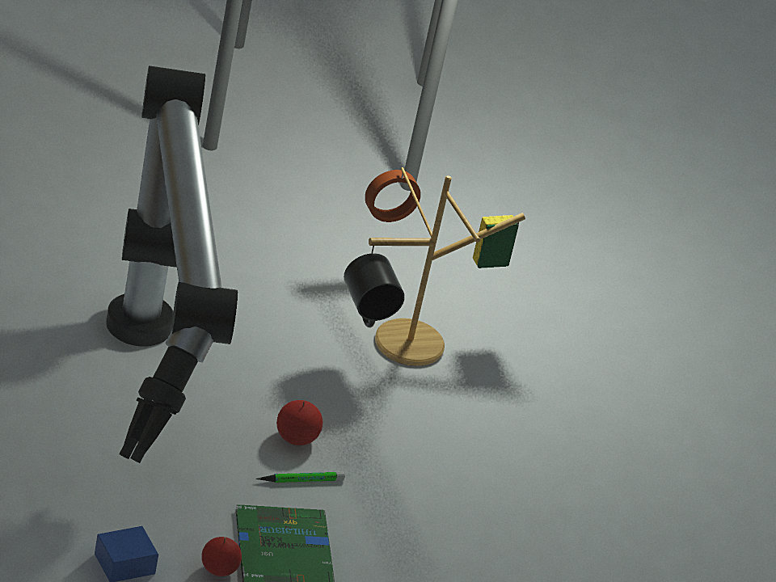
What's the distance from my viewpoint to the mug at x=373, y=288? (in m)

4.52

Range to the marker at x=305, y=477? (in m)

4.28

Which has the larger distance to the camera, the spot at pixel x=250, y=86 or the spot at pixel x=203, y=335?

spot at pixel x=250, y=86

What is the distance between the spot at pixel x=389, y=268 and the mug at x=373, y=288, measured point to point? (in m)

0.08

What distance is the sponge at x=495, y=243 from the camera at? (in m)

4.55

How far back from the lens is the spot at pixel x=413, y=349? (in m)

4.60

If I'm looking through this camera, how far away is the spot at pixel x=232, y=496? (in m)

4.23

Give the 3D distance separating the marker at x=305, y=477 and the sponge at x=495, y=243. (in m)

0.56

